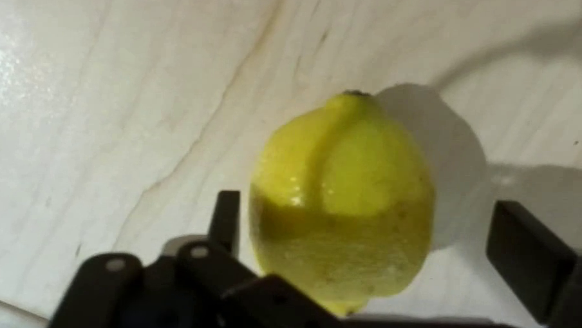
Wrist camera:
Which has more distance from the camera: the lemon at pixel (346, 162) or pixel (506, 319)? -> pixel (506, 319)
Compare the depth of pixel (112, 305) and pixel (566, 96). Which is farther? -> pixel (566, 96)
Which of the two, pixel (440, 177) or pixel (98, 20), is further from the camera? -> pixel (440, 177)
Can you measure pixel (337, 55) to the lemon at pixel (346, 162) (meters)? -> 0.061 m
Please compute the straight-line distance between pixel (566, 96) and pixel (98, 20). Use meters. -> 0.197 m
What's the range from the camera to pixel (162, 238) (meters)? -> 0.209 m
